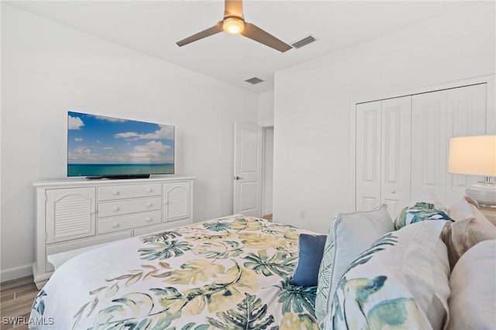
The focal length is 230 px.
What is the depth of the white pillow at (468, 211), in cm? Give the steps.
Edges: (448, 209), (495, 215)
Real size: about 22.9 cm
Apparent size = sqrt((495 - 448)^2 + (215 - 209)^2) = 47 px
Depth = focal length * real size / apparent size = 230 * 22.9 / 47 = 112.1 cm
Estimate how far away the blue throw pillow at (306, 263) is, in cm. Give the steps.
Edges: (313, 234), (303, 286)
Real size: about 25.0 cm
Apparent size = sqrt((313 - 303)^2 + (286 - 234)^2) = 53 px
Depth = focal length * real size / apparent size = 230 * 25.0 / 53 = 108.5 cm
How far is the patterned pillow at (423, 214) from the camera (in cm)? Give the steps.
Edges: (395, 228), (452, 219)
Real size: about 25.3 cm
Apparent size = sqrt((452 - 395)^2 + (228 - 219)^2) = 58 px
Depth = focal length * real size / apparent size = 230 * 25.3 / 58 = 100.3 cm
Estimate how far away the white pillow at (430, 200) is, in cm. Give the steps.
Edges: (409, 202), (446, 208)
Real size: about 21.7 cm
Apparent size = sqrt((446 - 409)^2 + (208 - 202)^2) = 37 px
Depth = focal length * real size / apparent size = 230 * 21.7 / 37 = 134.9 cm
